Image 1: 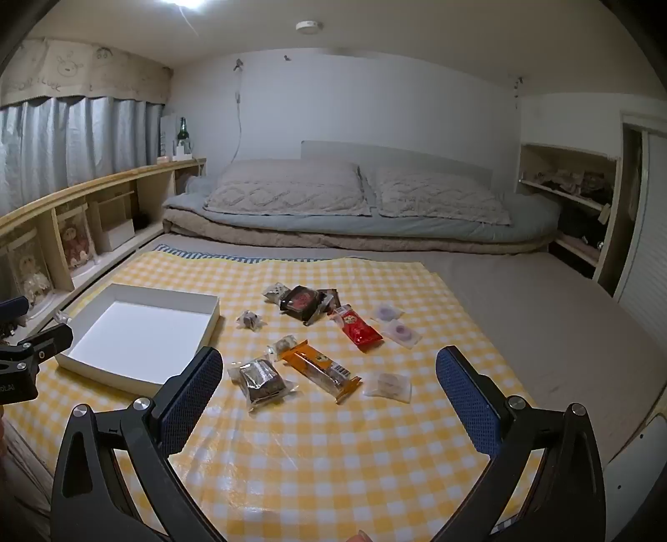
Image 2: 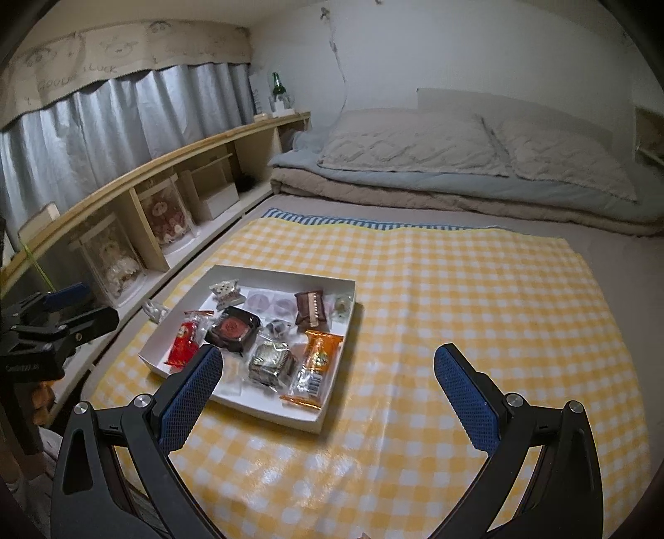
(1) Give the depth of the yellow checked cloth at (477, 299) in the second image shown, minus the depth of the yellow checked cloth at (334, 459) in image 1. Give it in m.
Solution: 0.154 m
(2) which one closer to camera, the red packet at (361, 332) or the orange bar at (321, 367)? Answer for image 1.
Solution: the orange bar
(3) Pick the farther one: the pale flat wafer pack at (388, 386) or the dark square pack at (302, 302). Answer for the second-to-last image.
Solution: the dark square pack
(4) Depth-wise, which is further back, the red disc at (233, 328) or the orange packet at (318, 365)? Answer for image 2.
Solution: the red disc
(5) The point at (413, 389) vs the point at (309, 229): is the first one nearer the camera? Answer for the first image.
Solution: yes
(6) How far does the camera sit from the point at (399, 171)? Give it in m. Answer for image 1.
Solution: 1.160 m
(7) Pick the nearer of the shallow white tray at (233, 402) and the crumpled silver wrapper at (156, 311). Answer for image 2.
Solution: the shallow white tray
